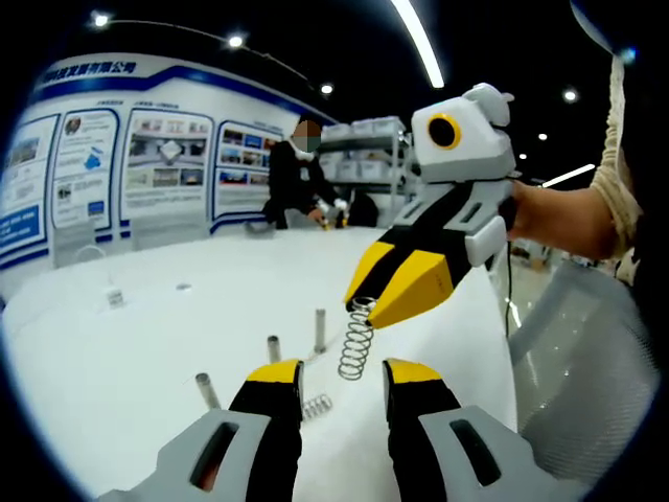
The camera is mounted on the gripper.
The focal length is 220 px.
From the loose spring near (316, 406) to pixel (377, 327) it is 13.2 cm.
A string stretched from pixel (327, 356) to pixel (409, 327) would measure 14.4 cm.
In this image, the depth of the loose spring near (316, 406) is roughly 17.3 cm.
From where the picture was taken, pixel (409, 327) is about 32.4 cm away.
Pixel (189, 93) lies at roughly 138.3 cm from the camera.
Of pixel (195, 332) and pixel (457, 325), the one sitting further away is pixel (457, 325).
